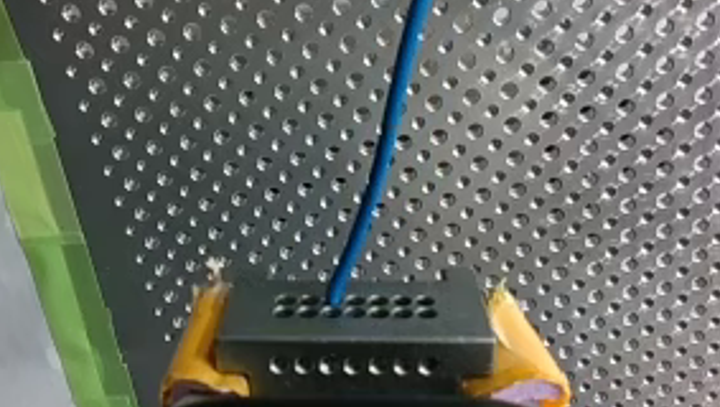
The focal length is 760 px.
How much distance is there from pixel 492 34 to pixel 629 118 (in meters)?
0.090

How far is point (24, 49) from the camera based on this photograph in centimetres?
40.9

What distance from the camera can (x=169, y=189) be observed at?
0.445 metres

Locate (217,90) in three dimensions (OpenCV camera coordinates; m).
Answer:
(-0.078, -0.062, 0.417)

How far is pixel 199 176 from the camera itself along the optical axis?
443 millimetres

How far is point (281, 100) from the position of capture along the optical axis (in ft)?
1.373

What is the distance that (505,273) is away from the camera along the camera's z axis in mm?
468

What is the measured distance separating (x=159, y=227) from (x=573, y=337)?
0.267 meters

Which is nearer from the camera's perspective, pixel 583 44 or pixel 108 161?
pixel 583 44

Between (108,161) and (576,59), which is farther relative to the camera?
(108,161)

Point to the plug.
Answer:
(357, 342)

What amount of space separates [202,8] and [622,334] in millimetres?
320

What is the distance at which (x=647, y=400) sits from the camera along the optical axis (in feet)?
1.683

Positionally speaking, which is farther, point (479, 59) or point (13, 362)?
point (13, 362)

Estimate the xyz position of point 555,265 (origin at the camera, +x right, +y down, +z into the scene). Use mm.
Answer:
(118, 38, 464)

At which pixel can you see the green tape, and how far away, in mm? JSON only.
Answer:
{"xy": [19, 136], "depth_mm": 432}

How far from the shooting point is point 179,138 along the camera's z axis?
0.430 meters

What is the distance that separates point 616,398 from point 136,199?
0.334 metres

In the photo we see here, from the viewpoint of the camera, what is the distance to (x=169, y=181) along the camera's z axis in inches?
17.55
